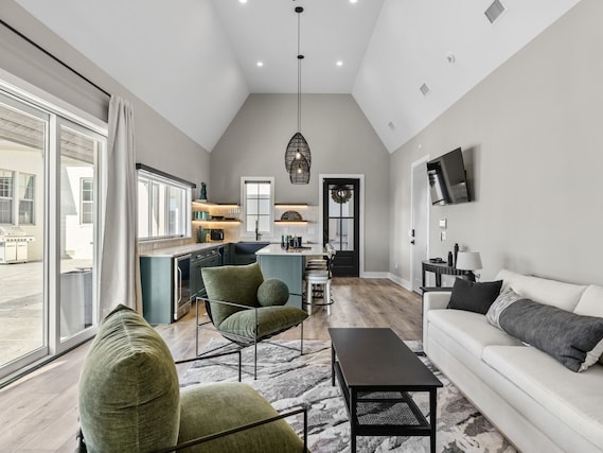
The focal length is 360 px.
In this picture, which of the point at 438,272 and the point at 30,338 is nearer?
the point at 30,338

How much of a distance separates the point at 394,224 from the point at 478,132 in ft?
12.5

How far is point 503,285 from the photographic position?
123 inches

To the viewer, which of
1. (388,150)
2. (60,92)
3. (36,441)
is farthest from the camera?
(388,150)

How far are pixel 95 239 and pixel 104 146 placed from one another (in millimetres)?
1031

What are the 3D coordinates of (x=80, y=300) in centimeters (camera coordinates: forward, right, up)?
(366, -230, -77)

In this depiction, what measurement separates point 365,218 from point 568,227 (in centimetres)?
552

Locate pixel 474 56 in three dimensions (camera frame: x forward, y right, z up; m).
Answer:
(3.98, 1.92, 1.88)

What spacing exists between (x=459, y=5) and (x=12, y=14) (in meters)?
3.91

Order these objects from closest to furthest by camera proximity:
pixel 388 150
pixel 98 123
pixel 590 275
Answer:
pixel 590 275
pixel 98 123
pixel 388 150

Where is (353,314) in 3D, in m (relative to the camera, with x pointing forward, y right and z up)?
(4.88, 0.71, -1.20)

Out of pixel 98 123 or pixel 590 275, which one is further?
pixel 98 123

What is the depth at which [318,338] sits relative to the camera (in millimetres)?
3786

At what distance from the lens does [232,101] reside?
7.48 m

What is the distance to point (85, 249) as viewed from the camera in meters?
3.76

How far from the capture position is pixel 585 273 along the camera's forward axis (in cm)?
265

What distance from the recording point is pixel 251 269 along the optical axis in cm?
344

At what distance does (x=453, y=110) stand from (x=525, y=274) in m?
2.56

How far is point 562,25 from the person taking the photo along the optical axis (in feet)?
9.39

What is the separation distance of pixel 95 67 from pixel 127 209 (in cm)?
147

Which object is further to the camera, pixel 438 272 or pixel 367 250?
pixel 367 250

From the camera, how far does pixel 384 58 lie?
18.9 ft

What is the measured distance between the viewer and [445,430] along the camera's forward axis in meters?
2.13
